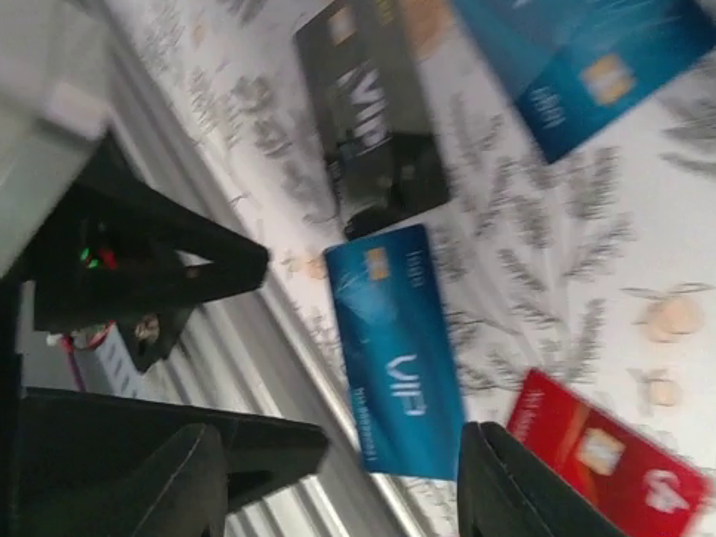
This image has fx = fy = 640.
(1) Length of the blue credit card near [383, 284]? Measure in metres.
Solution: 0.084 m
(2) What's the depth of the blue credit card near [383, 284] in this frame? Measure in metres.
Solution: 0.225 m
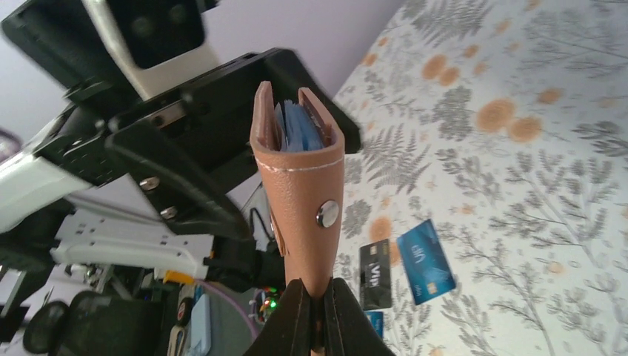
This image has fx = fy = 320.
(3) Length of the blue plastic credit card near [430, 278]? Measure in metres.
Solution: 0.082 m
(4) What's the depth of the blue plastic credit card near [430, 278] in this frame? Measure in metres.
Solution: 0.343 m
